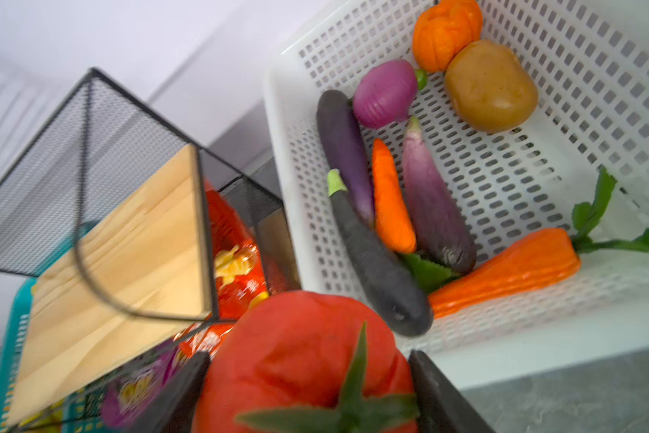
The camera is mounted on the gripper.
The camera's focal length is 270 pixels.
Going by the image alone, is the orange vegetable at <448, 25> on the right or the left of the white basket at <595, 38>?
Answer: left
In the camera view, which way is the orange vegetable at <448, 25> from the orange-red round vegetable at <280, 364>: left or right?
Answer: right
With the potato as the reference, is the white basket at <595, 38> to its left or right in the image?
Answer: right
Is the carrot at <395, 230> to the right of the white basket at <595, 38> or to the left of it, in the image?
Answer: left
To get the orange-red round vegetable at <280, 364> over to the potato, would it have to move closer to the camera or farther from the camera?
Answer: farther
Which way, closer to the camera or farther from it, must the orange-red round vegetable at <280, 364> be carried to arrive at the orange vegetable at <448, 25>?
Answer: farther
